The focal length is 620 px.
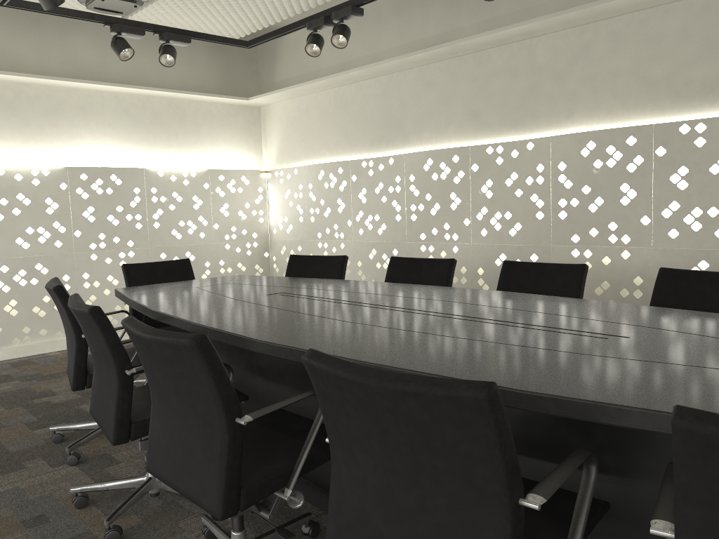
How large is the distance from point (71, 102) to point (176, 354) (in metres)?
4.09

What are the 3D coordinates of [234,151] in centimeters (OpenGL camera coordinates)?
(-117, 110, -580)

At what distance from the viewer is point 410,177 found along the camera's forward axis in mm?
4645

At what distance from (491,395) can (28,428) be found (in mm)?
2870

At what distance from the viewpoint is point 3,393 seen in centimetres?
370

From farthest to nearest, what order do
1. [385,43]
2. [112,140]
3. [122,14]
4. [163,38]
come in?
[112,140]
[385,43]
[122,14]
[163,38]

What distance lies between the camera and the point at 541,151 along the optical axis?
3762mm

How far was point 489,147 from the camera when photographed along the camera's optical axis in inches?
162

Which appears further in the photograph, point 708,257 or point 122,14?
point 122,14

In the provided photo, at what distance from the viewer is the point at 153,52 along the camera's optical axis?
5233 mm

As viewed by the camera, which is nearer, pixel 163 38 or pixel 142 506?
pixel 142 506

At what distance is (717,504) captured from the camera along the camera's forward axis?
81 centimetres

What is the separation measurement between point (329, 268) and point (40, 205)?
7.90 ft

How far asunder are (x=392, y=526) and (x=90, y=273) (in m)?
4.30

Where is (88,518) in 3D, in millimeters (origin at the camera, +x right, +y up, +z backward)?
(-928, -852, -2130)

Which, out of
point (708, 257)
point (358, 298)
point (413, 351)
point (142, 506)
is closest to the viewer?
point (413, 351)

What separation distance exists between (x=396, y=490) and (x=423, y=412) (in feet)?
0.65

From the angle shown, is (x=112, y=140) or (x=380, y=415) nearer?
(x=380, y=415)

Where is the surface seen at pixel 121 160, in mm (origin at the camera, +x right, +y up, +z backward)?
(-1945, 894, -5096)

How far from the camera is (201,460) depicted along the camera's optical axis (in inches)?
59.3

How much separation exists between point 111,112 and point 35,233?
117 cm

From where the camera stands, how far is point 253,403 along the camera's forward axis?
2.46 meters

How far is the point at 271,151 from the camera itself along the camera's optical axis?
5908 millimetres
